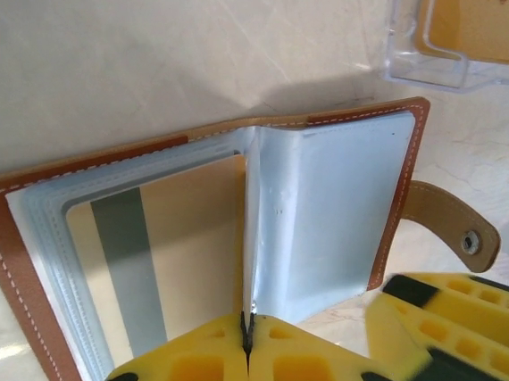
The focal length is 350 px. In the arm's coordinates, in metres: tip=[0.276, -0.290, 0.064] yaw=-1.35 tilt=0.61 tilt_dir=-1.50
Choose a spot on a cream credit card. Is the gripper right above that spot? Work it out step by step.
Cream credit card: pixel (187, 246)
Where the gripper would land: (180, 254)
Offset right in the picture ≈ 0.003 m
Offset up in the picture ≈ 0.002 m
Picture right, in the arm's axes = (cos(yaw), sin(yaw)) = (cos(-1.35), sin(-1.35)) = (0.219, -0.976)
Picture up, in the arm's axes = (-sin(yaw), cos(yaw)) = (0.976, 0.219)
Move = offset right × picture right + offset up × picture up = 0.003 × (0.219, -0.976) + 0.002 × (0.976, 0.219) = (0.003, -0.002) m
Target = tip + move = (0.276, -0.290) + (0.003, -0.002) = (0.279, -0.292) m
Length of the move = √(0.003² + (-0.002)²) = 0.004 m
Lined up (within 0.02 m)? 0.004 < 0.02, so yes
